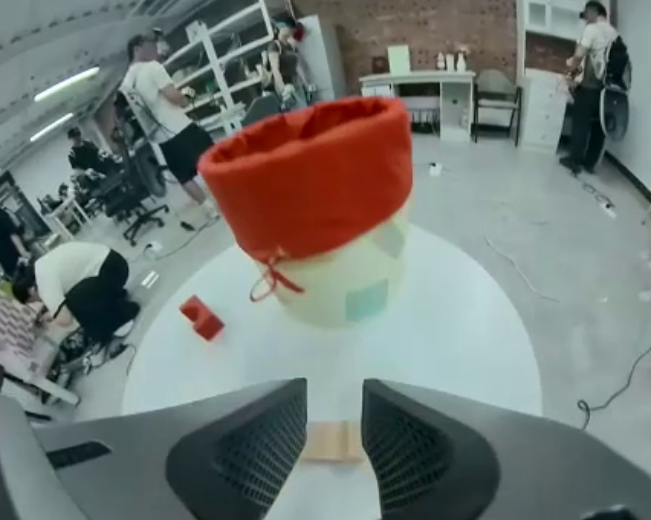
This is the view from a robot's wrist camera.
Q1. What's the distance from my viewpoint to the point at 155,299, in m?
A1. about 1.322 meters

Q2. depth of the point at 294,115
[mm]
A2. about 233 millimeters

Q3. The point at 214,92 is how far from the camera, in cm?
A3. about 259.0 centimeters

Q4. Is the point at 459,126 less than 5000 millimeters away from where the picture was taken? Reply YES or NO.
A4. YES

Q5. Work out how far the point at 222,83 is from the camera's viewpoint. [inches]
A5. about 92.4 inches

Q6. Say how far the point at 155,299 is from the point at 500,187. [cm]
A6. about 248.7 centimeters

